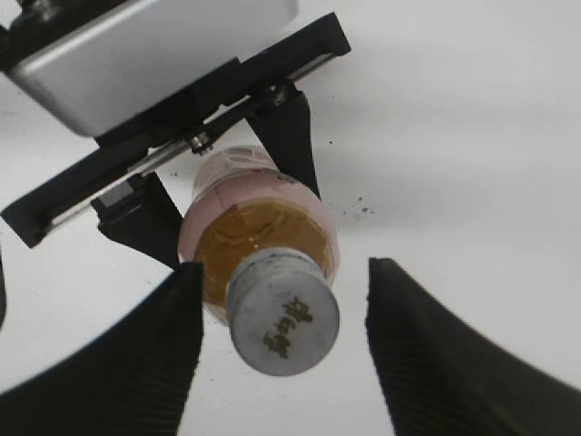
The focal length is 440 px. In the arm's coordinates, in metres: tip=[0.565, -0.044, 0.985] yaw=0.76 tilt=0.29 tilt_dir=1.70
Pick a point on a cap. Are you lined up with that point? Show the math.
Cap: at (283, 314)
Going straight down, the gripper lands at: (288, 294)
Error right in the picture ≈ -0.004 m
Error up in the picture ≈ 0.001 m
Picture right, in the arm's axes = (cos(yaw), sin(yaw)) = (cos(0.76), sin(0.76)) = (0.725, 0.689)
Picture up, in the arm's axes = (-sin(yaw), cos(yaw)) = (-0.689, 0.725)
Move = error right × picture right + error up × picture up = -0.004 × (0.725, 0.689) + 0.001 × (-0.689, 0.725) = (-0.004, -0.002) m
Goal = tip + move = (0.565, -0.044) + (-0.004, -0.002) = (0.561, -0.046) m
Length of the move = √((-0.004)² + (-0.002)²) = 0.004 m
Lined up (within 0.02 m)? 0.004 < 0.02, so yes
